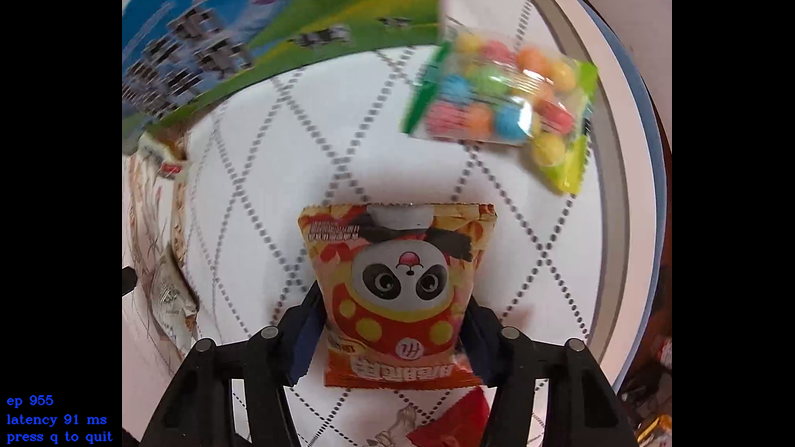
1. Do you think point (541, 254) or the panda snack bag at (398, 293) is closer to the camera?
panda snack bag at (398, 293)
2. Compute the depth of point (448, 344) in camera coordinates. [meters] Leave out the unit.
0.084
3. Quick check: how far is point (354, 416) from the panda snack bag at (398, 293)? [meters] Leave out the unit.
0.131
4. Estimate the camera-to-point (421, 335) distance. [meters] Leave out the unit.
0.082
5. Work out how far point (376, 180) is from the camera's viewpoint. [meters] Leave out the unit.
0.126
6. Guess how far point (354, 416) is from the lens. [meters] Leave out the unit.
0.131
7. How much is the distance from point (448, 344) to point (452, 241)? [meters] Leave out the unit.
0.041
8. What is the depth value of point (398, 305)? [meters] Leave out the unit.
0.079
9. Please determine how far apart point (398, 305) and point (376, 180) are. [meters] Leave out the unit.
0.070
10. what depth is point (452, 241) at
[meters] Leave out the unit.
0.078
